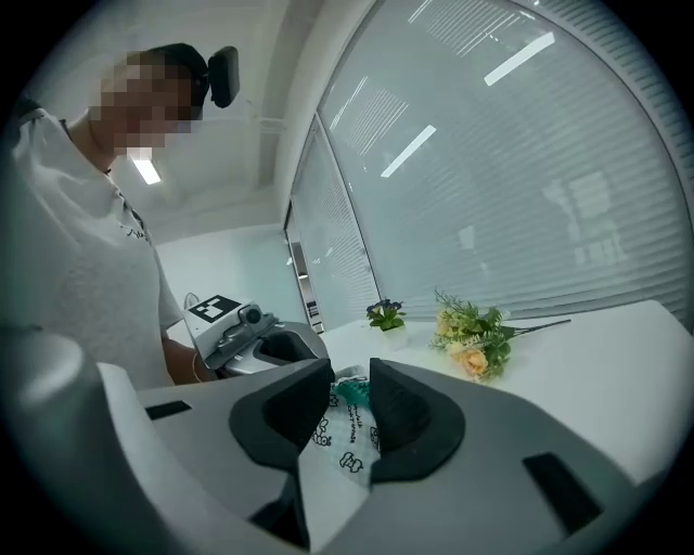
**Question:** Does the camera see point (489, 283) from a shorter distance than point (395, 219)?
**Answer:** yes

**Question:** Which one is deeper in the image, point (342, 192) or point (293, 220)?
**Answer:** point (293, 220)

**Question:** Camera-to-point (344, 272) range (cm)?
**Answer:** 108.4

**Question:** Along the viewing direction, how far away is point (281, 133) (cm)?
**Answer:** 170.3

